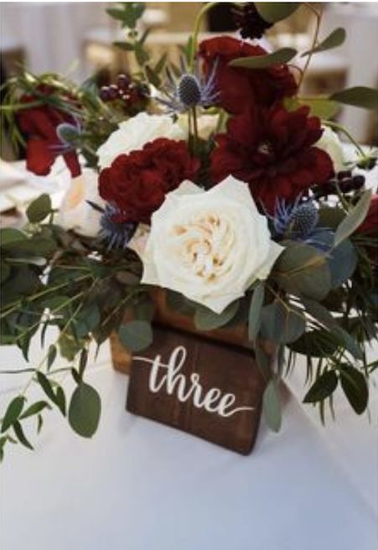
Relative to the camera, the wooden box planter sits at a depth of 718 millimetres.
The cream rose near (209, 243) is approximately 89 millimetres in width.
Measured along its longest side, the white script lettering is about 109 millimetres.
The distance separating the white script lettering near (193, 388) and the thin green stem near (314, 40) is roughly 302 millimetres.
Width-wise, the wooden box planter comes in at 139 millimetres.
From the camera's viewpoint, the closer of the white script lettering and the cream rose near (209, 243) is the cream rose.
